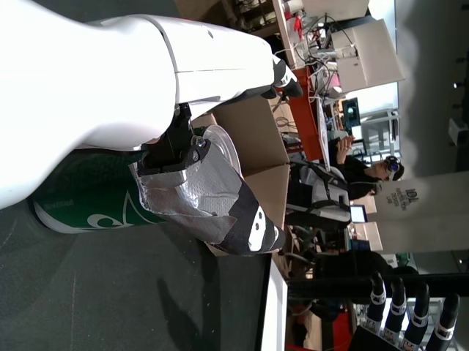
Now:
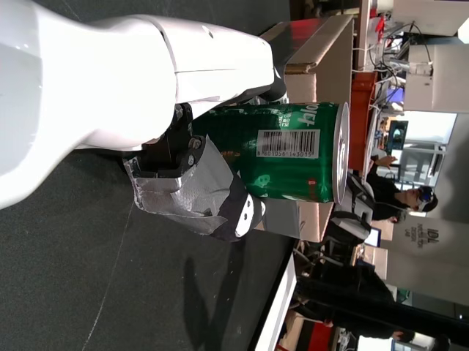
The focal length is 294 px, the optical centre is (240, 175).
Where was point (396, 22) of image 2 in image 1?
[311, 17]
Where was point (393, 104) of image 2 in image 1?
[335, 88]
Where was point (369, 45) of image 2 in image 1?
[293, 44]
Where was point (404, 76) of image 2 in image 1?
[335, 61]
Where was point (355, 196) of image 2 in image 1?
[327, 183]
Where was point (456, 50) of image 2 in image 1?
[372, 28]
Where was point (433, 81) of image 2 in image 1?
[360, 60]
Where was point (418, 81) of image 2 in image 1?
[347, 64]
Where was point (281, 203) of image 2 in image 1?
hidden
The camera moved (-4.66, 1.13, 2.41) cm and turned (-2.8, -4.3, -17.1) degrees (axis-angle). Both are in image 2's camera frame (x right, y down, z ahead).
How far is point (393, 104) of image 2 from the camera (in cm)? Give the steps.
Same point in image 1: (335, 88)
Lens distortion: small
Corrected for the turn = (335, 88) rotated by (2.8, 4.3, 17.1) degrees = (386, 106)
Disparity in x = 386 - 393 = -7 px, too small to triangulate
Depth ≈ 171.0 cm
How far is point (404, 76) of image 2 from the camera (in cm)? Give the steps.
Same point in image 1: (335, 61)
Lens distortion: small
Corrected for the turn = (335, 61) rotated by (2.8, 4.3, 17.1) degrees = (395, 79)
Disparity in x = 395 - 404 = -9 px, too small to triangulate
Depth ≈ 164.6 cm
